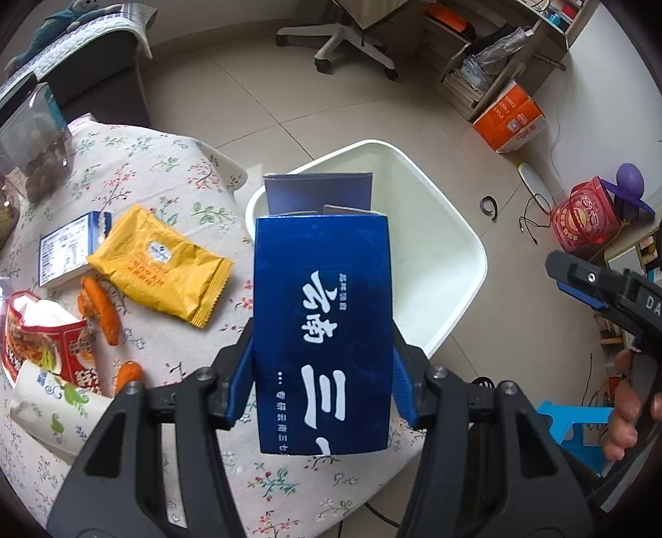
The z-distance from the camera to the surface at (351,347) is 9.2 centimeters.
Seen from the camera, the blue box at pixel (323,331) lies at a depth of 9.3 centimeters.
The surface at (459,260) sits 30.3 centimeters from the camera.
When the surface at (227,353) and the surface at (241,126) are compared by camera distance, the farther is the surface at (241,126).
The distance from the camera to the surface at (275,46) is 84.4 centimeters.
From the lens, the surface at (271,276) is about 9.8 centimeters away.
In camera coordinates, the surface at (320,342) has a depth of 9.3 centimeters.
